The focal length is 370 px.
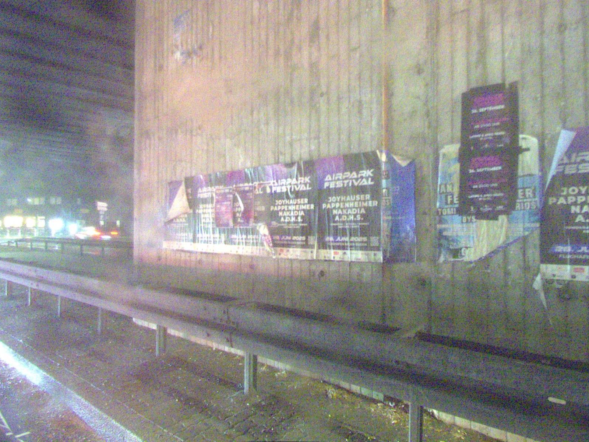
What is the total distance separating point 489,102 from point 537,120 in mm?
290

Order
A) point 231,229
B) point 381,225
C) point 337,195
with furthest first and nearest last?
point 231,229, point 337,195, point 381,225

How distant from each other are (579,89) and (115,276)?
1030 cm

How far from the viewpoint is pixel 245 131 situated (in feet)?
12.0

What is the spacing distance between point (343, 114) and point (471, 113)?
0.97m

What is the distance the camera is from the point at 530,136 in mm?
2238

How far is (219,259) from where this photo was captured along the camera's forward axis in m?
3.85

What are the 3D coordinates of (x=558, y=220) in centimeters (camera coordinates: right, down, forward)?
(149, 0, 212)

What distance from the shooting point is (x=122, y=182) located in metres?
4.80

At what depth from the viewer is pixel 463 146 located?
2453 mm

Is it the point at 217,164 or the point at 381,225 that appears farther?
the point at 217,164

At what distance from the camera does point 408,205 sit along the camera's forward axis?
8.89ft

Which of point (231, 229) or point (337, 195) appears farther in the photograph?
point (231, 229)

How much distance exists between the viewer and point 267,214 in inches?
136

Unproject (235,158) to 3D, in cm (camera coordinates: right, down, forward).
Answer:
(-61, -62, 374)

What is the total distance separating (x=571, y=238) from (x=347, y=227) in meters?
1.40

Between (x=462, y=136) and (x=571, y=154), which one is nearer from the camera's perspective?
(x=571, y=154)

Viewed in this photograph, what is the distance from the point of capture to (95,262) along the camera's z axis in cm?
1429

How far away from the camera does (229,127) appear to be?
12.5ft

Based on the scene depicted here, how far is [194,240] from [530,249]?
10.5 feet

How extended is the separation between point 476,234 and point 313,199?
1.30 meters

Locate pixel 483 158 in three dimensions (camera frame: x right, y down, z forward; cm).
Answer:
(119, -38, 237)

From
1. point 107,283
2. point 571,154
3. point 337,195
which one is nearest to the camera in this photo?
point 571,154
